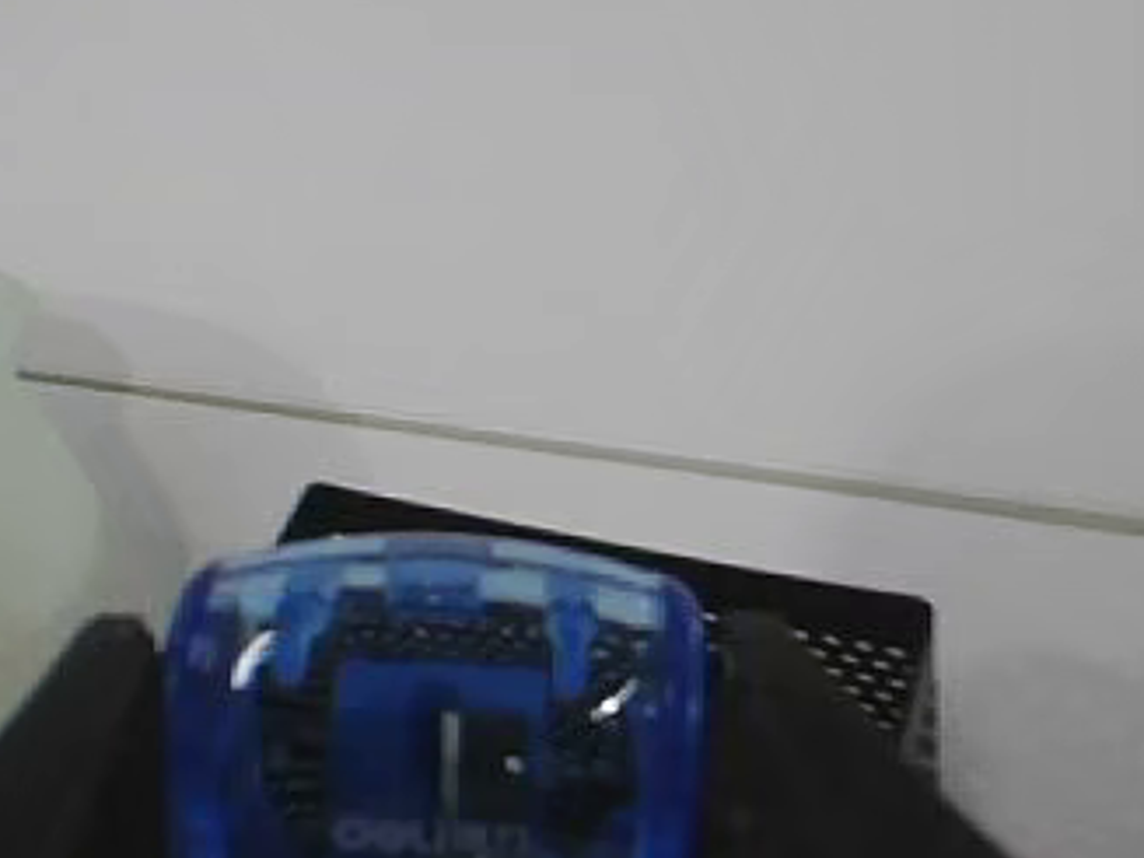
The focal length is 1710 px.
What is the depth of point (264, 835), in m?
0.107
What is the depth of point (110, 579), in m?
0.342
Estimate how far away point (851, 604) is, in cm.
17.1
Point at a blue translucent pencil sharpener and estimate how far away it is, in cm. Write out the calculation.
Pixel: (435, 737)
Edge pixels: (173, 833), (694, 833)
Span in the image = 694 − 173 = 521 px
Actual span ≈ 3.3 cm
Distance = focal length × actual span ÷ span in the image = 1710 × 3.3 ÷ 521 = 10.8 cm
